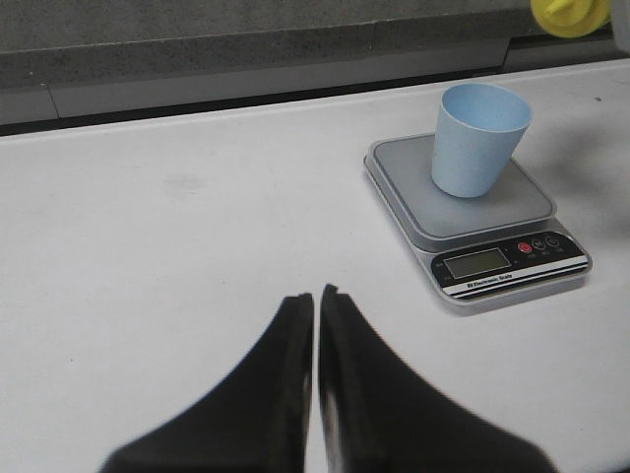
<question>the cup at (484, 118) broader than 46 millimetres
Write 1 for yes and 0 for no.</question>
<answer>1</answer>
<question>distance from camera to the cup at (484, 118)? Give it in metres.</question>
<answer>0.441 metres</answer>
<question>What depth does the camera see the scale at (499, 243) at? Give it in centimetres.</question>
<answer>43.0 centimetres</answer>
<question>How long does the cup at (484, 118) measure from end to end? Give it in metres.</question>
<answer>0.101 metres</answer>
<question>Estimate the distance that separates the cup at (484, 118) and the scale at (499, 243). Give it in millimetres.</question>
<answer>114 millimetres</answer>
